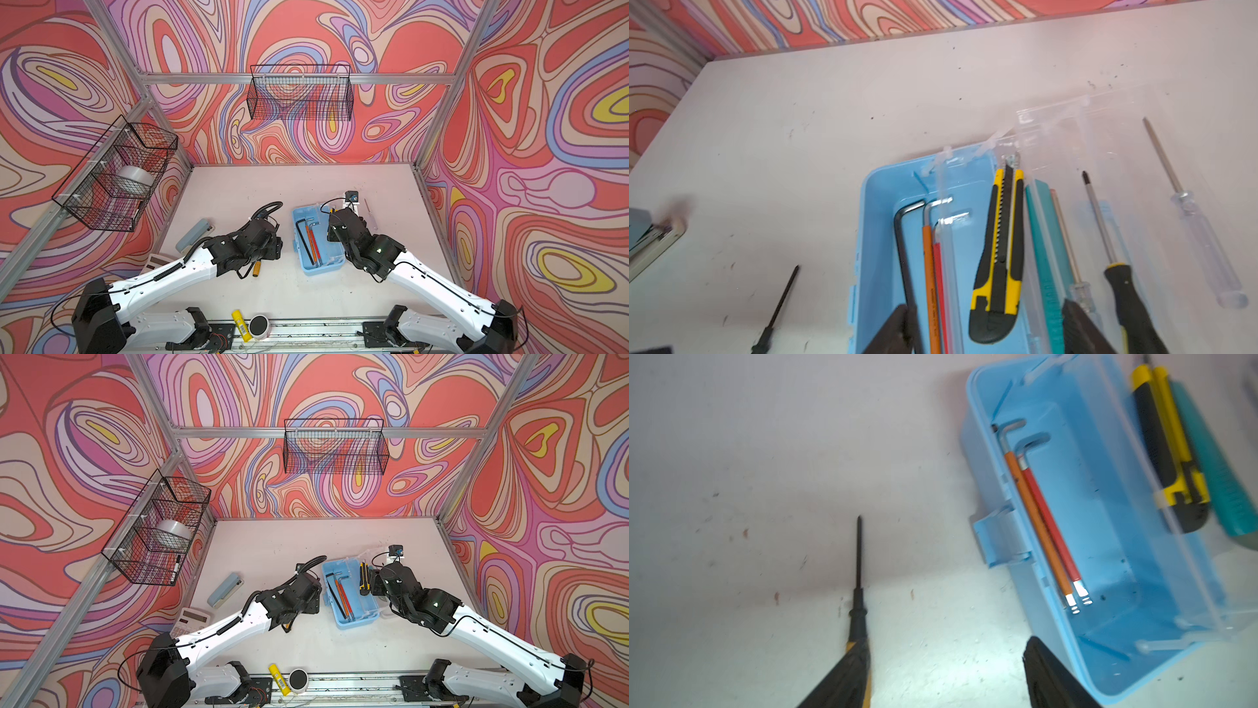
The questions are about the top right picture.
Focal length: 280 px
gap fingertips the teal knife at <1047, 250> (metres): 0.15
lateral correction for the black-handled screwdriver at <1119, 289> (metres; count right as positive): 0.09
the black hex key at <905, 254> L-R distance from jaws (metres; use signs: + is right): -0.09
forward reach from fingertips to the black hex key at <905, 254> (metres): 0.20
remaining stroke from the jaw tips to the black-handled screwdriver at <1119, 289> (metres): 0.07
